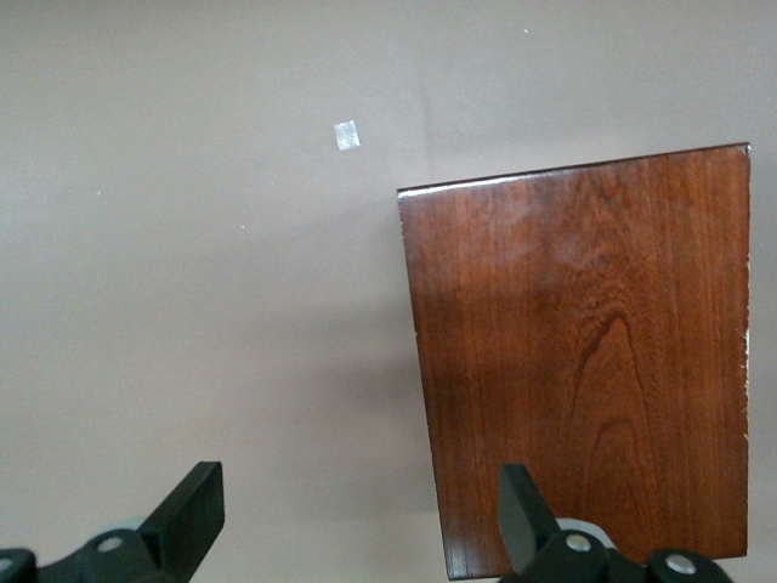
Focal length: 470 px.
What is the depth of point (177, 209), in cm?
57.3
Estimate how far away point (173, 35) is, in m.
0.535
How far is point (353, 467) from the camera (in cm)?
62.7
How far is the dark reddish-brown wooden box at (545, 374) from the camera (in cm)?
36.3
